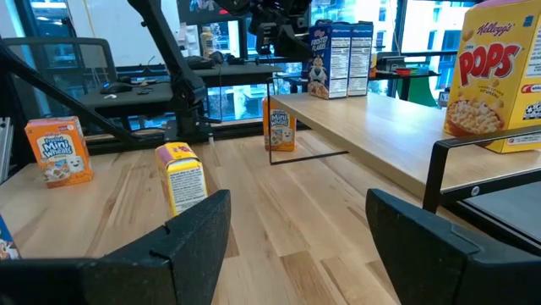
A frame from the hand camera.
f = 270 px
gripper lateral delta to the yellow cereal box seen at (494, 97) (cm) = right: 17.9
the blue cereal box seen at (330, 34) distance (gripper tips) (cm) = 40.3
approach-axis distance from the fingertips to the yellow cereal box seen at (494, 97) (cm) = 14.2
gripper-frame up/down to the yellow cereal box seen at (494, 97) (cm) = up: 1.8
